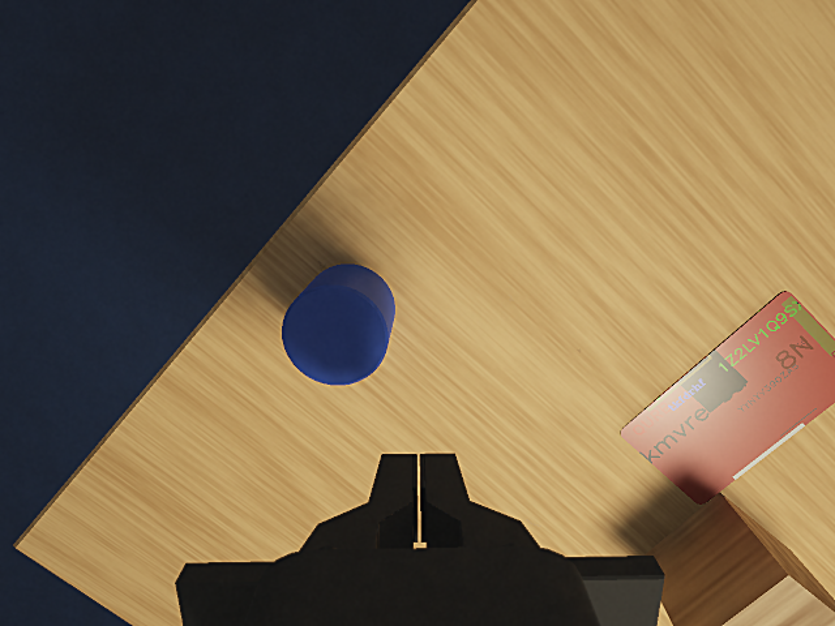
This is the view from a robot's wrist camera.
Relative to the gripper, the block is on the right.
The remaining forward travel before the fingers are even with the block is 3cm.
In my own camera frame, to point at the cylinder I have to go up.
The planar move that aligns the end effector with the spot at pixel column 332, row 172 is 3cm to the left and 8cm up.
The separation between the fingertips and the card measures 15cm.
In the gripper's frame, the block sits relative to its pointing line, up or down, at 7cm down.
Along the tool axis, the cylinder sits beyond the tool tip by 4cm.
